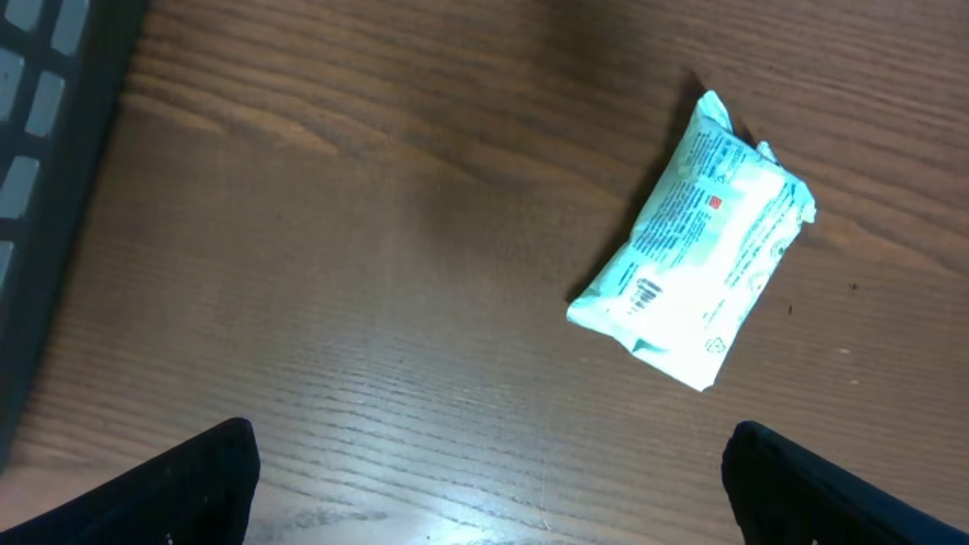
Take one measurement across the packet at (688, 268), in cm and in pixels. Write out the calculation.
Real span ≈ 13.5 cm
Opposite edges: (634, 355), (767, 144)
Apparent span = sqrt((767 - 634)^2 + (355 - 144)^2) = 249 px
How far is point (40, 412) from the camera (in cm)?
25.3
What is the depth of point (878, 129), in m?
0.27
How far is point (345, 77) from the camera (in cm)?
26.0
